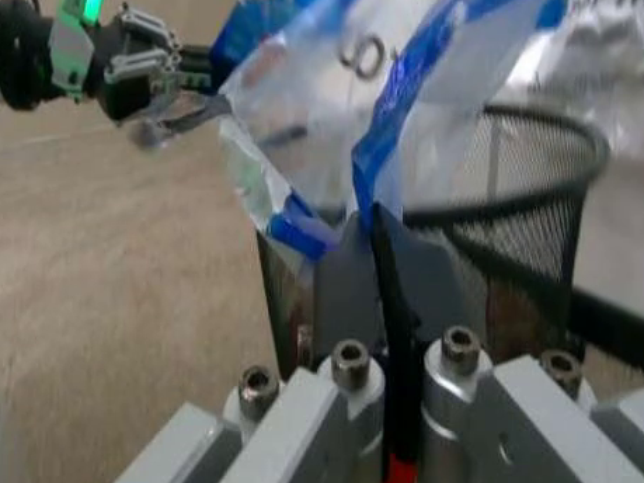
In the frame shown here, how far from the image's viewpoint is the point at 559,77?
0.488 m

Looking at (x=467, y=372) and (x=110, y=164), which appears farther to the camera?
(x=110, y=164)

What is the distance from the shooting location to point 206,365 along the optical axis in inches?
24.75

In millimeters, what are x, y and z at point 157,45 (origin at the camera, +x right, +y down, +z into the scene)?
(-146, -131, 401)

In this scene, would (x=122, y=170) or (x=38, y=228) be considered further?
(x=122, y=170)

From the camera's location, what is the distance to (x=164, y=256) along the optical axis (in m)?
0.930

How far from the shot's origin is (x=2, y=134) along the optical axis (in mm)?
2050

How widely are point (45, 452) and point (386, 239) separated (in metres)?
0.551

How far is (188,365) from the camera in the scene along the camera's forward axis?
633 mm

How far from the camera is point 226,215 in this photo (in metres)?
1.081

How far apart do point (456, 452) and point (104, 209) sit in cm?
128.1

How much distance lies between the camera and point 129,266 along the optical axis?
913mm

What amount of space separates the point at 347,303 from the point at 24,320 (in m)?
0.844

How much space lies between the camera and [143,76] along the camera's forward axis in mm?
377

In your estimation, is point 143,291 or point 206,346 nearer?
point 206,346

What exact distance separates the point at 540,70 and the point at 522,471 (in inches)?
20.25

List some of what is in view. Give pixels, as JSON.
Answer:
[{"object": "trash bin", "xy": [539, 171]}]

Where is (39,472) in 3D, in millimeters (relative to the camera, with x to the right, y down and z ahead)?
(-311, 191, 499)
